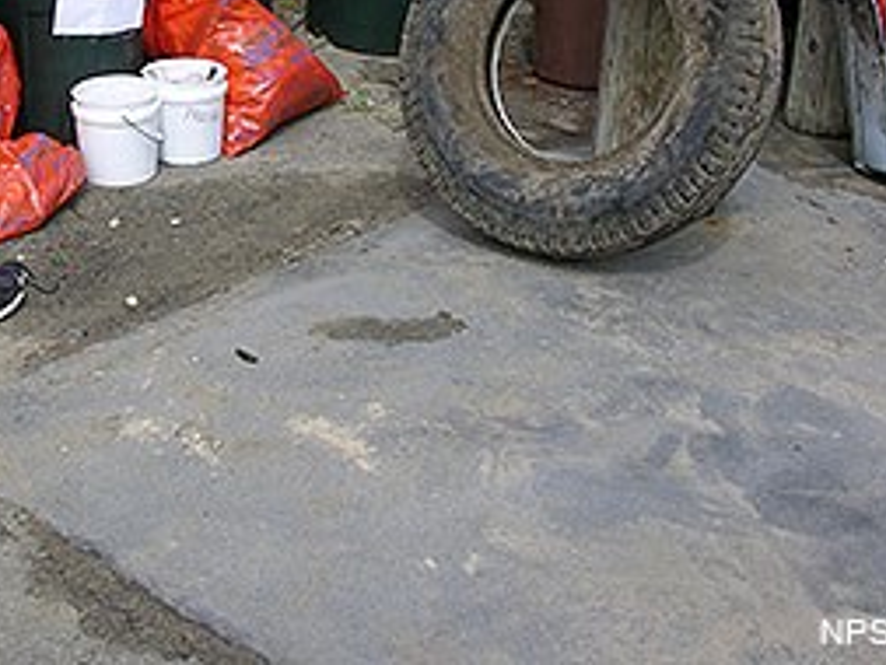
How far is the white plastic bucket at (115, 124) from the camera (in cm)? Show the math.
Opposite edges: (115, 74), (115, 189)
True span ≈ 30.6 cm
Span in pixels = 189 - 74 = 115 px
Focal length ≈ 1730 px
Depth = focal length × true span / span in pixels = 1730 × 30.6 / 115 = 460.3 cm
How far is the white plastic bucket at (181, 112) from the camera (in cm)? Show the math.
Opposite edges: (184, 58), (184, 167)
True span ≈ 30.0 cm
Span in pixels = 167 - 58 = 109 px
Depth = focal length × true span / span in pixels = 1730 × 30.0 / 109 = 476.1 cm
